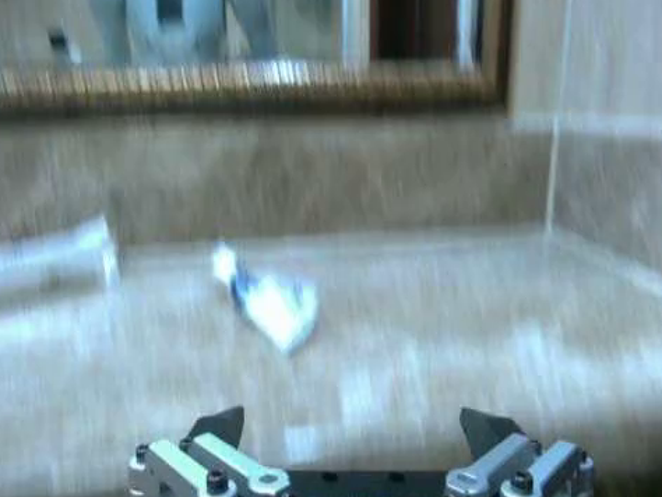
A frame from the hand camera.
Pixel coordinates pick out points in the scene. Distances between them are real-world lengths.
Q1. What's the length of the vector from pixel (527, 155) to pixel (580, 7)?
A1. I'd say 6 inches.

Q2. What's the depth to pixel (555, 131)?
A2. Looks like 25 inches.

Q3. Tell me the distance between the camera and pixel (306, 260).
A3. Around 22 inches.

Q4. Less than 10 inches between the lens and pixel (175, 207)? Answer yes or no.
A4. no

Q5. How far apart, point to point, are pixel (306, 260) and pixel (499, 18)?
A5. Estimated: 14 inches.

